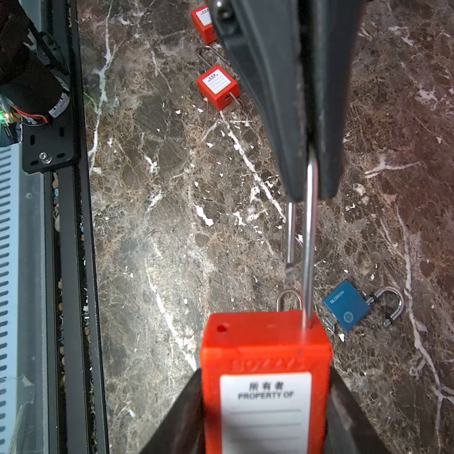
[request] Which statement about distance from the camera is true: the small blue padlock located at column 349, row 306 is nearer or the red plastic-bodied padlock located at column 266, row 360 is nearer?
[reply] the red plastic-bodied padlock is nearer
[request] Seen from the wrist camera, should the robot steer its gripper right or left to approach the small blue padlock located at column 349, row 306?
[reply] right
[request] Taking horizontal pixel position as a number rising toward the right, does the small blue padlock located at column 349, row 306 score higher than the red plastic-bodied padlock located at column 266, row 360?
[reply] yes
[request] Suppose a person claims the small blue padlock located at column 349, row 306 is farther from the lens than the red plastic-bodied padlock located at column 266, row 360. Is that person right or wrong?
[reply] right
